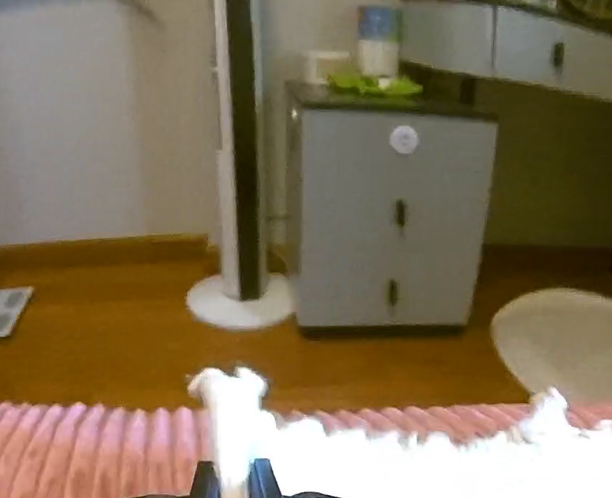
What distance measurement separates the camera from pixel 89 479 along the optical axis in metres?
0.214

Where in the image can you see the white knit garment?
(556, 494)

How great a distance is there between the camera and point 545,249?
165.1cm

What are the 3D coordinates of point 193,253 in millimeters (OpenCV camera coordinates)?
(-330, 10, 1602)

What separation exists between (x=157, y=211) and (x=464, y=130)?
2.996 ft

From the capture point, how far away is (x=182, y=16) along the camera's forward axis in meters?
1.351

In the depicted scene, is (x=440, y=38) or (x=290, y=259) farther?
(x=290, y=259)

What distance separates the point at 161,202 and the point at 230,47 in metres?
0.586

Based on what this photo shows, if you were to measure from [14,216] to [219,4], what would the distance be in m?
0.916

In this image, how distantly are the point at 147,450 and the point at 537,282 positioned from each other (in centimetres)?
150.7

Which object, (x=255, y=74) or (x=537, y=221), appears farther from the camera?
(x=537, y=221)

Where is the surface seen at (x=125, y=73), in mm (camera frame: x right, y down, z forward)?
(-474, -495, 1394)

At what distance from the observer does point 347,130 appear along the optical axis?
103.9 cm

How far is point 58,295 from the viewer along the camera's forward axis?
139.5 centimetres

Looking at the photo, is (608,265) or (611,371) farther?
(608,265)

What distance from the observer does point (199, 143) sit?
1494 mm

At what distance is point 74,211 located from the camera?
1.525 m

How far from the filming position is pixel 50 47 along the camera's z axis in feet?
4.372
